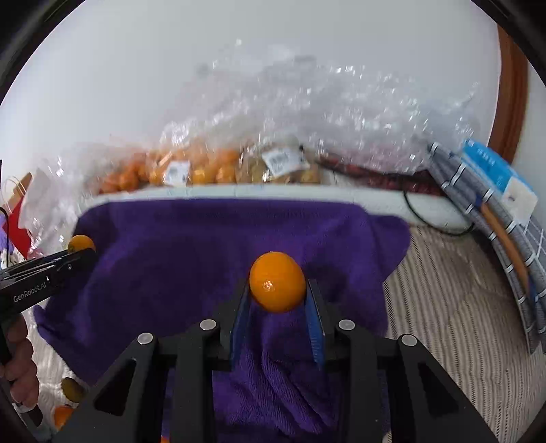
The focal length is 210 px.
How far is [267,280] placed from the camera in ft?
0.350

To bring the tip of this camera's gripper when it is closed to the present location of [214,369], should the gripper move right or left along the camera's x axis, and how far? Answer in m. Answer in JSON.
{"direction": "left", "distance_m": 0.025}

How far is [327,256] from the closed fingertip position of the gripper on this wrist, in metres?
0.059

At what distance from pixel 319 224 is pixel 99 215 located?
0.282 meters

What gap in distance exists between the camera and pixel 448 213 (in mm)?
184

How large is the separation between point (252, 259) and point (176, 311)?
8.4cm

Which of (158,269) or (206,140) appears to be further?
(206,140)

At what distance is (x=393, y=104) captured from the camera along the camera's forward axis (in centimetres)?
21.6

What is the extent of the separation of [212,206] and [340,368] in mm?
186

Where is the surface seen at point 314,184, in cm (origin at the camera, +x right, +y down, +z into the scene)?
(4.4, -5.5, 23.9)

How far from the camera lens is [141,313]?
0.506ft

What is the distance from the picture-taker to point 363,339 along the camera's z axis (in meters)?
0.066

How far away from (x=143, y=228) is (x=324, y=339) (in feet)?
0.799

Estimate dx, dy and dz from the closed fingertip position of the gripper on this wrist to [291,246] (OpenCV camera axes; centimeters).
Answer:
(1.2, -2.3, 5.7)

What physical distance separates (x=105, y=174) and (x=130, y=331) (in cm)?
27.0

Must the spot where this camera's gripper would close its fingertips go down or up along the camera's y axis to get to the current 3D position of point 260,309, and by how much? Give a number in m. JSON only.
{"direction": "down", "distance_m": 0.022}

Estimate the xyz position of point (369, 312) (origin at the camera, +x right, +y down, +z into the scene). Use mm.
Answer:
(60, 53, 120)

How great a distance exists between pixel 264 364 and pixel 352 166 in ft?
0.842

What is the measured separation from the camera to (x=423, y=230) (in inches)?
8.07

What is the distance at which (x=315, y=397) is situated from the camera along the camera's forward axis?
0.102m

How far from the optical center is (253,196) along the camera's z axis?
0.668 feet

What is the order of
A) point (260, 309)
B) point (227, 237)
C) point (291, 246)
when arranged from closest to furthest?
1. point (260, 309)
2. point (291, 246)
3. point (227, 237)

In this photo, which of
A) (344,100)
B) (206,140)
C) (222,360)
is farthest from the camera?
(206,140)

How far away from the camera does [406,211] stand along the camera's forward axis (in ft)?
0.626

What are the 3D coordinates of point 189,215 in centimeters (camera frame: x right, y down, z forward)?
(-9.5, -1.7, 21.5)

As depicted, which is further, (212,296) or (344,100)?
(344,100)

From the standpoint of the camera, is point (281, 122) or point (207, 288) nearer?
point (207, 288)
